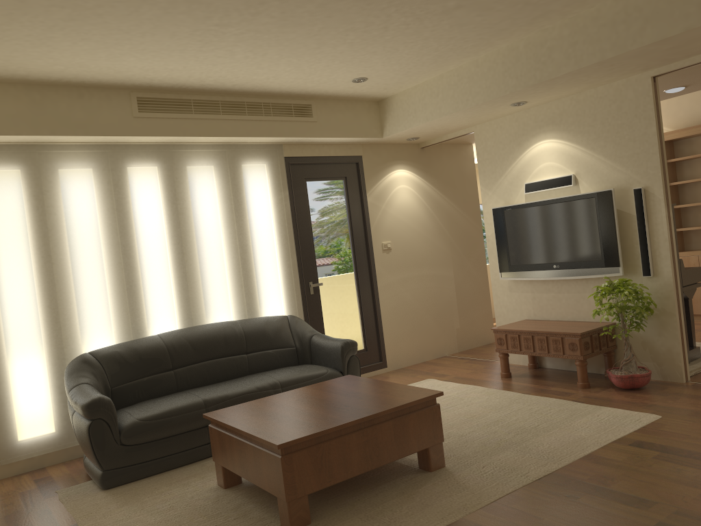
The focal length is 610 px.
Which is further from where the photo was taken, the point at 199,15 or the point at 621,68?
the point at 621,68

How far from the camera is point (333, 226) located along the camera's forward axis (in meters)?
6.64

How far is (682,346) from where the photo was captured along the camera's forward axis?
16.6ft

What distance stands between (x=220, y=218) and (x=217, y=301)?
798mm

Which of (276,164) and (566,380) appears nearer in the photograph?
(566,380)

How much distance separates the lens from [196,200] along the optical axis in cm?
568

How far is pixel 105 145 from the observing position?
17.2ft

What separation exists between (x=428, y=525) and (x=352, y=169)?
14.5ft

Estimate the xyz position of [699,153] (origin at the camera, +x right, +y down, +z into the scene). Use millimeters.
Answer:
(4487, -1413, 7810)

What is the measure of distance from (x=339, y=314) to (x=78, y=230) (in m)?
2.79

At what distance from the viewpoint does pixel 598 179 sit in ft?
17.9

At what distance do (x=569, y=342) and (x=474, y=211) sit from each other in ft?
9.50

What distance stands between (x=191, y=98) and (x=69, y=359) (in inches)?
96.7

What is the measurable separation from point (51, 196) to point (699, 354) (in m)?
5.98

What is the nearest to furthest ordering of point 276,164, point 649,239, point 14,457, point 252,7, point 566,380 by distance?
1. point 252,7
2. point 14,457
3. point 649,239
4. point 566,380
5. point 276,164

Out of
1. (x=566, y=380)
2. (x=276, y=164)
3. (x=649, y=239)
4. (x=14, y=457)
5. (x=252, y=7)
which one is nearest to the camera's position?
(x=252, y=7)

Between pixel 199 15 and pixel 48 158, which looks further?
pixel 48 158

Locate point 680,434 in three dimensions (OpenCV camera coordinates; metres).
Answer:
(2.13, 1.11, 3.92)

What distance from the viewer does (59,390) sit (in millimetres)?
4941

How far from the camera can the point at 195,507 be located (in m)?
3.69

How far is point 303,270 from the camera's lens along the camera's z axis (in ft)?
20.9

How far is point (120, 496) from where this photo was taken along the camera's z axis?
4016 mm

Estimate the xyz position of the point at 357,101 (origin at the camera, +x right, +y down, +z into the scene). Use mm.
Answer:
(69, -1717, 6467)
